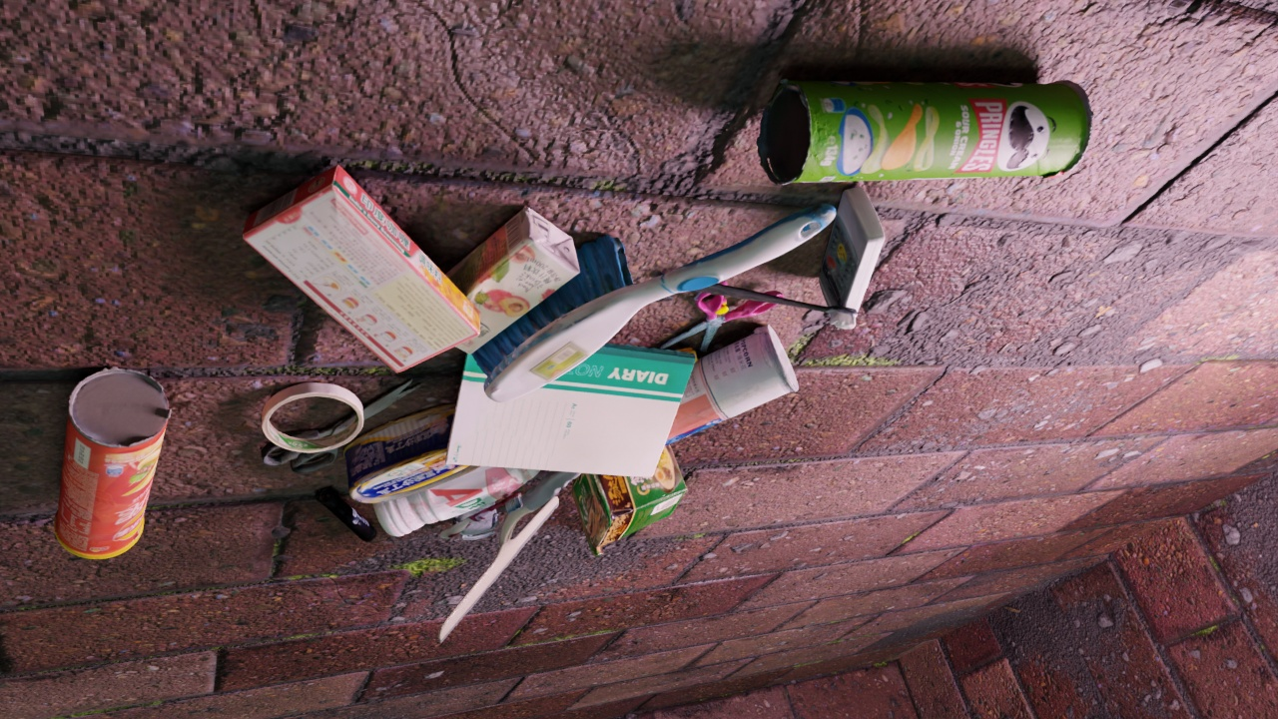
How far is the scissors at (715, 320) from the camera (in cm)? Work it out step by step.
Edges: (658, 346), (774, 304)
Real size parallel to the image plane ≈ 11.6 cm
Size in the image = √((774 − 658)² + (346 − 304)²) = 123 px
Focal length ≈ 920 px
Depth = focal length × real size ÷ size in the image = 920 × 11.6 ÷ 123 = 86.8 cm
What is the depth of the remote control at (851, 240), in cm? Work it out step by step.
Edges: (862, 188), (831, 307)
Real size parallel to the image plane ≈ 10.6 cm
Size in the image = √((862 − 831)² + (307 − 188)²) = 123 px
Depth = focal length × real size ÷ size in the image = 920 × 10.6 ÷ 123 = 79.3 cm
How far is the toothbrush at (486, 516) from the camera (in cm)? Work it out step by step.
Edges: (441, 536), (520, 503)
Real size parallel to the image plane ≈ 9.5 cm
Size in the image = √((520 − 441)² + (536 − 503)²) = 86 px
Depth = focal length × real size ÷ size in the image = 920 × 9.5 ÷ 86 = 101.6 cm
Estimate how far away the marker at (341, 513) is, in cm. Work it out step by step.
Edges: (319, 488), (375, 538)
Real size parallel to the image plane ≈ 8.3 cm
Size in the image = √((375 − 319)² + (538 − 488)²) = 75 px
Depth = focal length × real size ÷ size in the image = 920 × 8.3 ÷ 75 = 101.8 cm
